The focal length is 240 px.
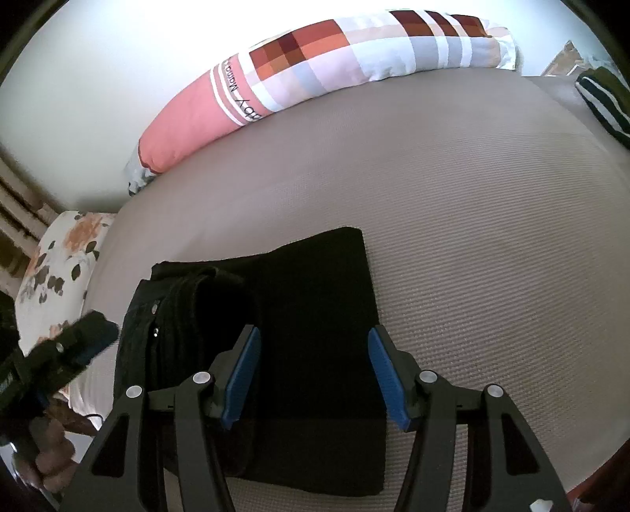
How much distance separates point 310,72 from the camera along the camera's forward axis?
333mm

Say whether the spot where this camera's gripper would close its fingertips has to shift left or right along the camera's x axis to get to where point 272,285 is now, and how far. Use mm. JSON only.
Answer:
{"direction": "left", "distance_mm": 33}

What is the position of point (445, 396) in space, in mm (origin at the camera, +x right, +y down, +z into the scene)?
(44, 43, 60)

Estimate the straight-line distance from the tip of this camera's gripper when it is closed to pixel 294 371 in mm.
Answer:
48

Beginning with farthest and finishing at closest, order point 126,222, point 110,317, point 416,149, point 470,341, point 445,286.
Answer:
point 126,222, point 110,317, point 416,149, point 445,286, point 470,341

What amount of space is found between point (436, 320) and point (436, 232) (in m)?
0.076

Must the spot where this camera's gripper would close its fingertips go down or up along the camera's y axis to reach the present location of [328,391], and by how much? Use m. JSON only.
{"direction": "down", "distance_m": 0.048}

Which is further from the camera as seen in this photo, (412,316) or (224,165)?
(224,165)

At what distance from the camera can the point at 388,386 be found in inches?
3.06

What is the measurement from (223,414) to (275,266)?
5.78 inches

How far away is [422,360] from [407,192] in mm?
154

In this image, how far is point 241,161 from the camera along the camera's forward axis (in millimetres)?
364

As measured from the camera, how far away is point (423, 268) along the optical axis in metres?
0.174

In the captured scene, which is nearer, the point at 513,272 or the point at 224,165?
the point at 513,272

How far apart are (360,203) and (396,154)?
84 mm

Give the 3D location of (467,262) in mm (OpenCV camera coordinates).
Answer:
(123, 0, 161)

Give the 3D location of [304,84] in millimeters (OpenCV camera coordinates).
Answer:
(-12, -332, 356)

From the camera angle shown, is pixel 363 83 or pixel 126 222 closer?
pixel 363 83

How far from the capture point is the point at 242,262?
0.220 m

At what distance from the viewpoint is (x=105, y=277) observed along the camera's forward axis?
41.5 cm

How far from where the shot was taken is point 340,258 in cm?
18.5

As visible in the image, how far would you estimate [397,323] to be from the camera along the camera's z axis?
162 mm

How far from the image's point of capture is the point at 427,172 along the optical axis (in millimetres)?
216

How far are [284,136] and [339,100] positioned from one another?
127 millimetres

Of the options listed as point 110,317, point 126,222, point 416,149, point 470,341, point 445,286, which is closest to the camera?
point 470,341

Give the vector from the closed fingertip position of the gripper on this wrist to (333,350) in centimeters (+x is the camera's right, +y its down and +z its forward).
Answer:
(1.4, 2.3, 2.6)

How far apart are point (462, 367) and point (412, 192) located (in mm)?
162
